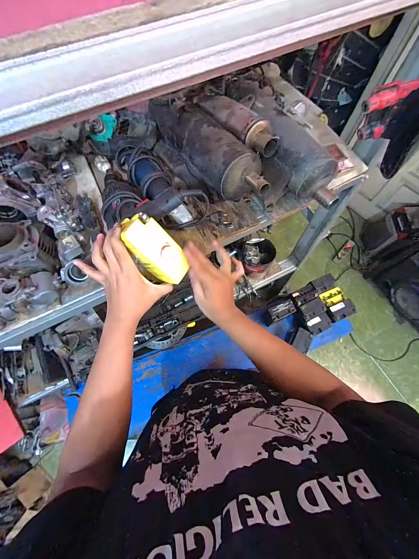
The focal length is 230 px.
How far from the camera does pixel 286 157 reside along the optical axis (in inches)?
21.54

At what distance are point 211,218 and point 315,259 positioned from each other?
1.33 meters

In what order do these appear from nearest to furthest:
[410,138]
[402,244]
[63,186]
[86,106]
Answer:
[86,106], [410,138], [63,186], [402,244]

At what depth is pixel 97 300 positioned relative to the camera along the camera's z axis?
52.9cm

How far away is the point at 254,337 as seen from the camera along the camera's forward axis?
1.501ft

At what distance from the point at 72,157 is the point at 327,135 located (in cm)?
73.9

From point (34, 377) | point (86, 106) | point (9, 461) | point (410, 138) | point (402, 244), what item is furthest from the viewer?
point (402, 244)

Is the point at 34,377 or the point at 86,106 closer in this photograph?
the point at 86,106

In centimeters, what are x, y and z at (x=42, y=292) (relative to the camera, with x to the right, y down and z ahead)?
(-33.3, 2.6, 46.3)

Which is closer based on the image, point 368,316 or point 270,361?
point 270,361

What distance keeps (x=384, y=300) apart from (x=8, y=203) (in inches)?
75.20

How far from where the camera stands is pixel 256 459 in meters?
0.23

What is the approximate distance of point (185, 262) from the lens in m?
0.44

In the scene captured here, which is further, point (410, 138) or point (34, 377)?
point (34, 377)

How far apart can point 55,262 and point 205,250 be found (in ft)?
1.14

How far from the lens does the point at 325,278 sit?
1024 millimetres

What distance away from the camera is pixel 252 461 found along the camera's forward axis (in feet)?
0.76

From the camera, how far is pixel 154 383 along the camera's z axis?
997 millimetres

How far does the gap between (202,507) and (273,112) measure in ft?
2.42

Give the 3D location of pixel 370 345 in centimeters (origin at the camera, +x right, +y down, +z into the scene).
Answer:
(102.9, 42.4, 148.0)

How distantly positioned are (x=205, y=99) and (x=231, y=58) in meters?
0.47

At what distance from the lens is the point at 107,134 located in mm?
660

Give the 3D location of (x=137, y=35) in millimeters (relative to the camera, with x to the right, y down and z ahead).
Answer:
(-61, -206, 196)
